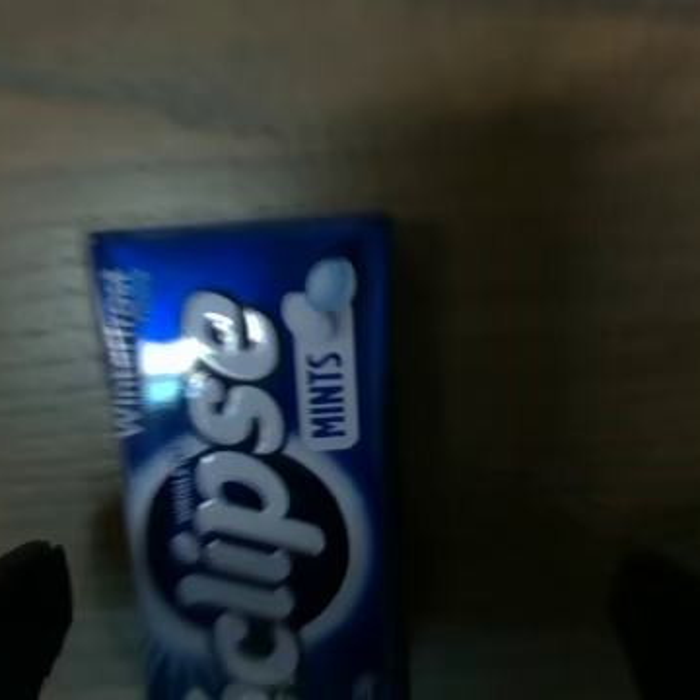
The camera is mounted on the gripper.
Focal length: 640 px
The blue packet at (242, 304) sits 4.6 centimeters from the gripper's fingertips.
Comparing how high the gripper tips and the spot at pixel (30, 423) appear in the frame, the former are lower.
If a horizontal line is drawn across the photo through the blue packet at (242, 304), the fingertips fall below it.
